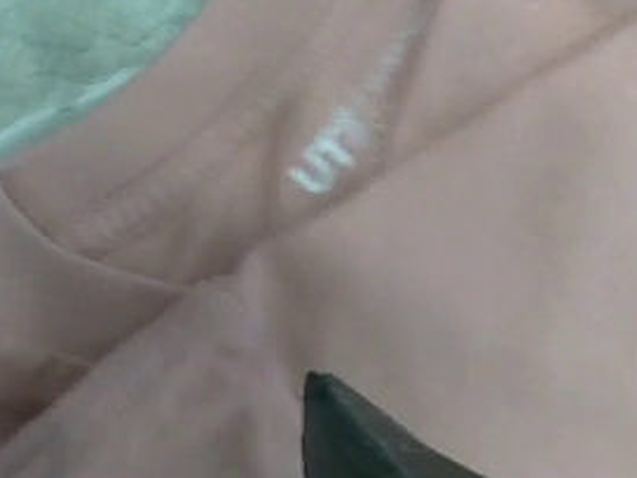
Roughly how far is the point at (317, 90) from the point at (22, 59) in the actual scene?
2.6 inches.
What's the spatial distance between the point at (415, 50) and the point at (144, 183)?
2.7 inches.
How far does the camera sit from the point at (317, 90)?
8.2 inches.
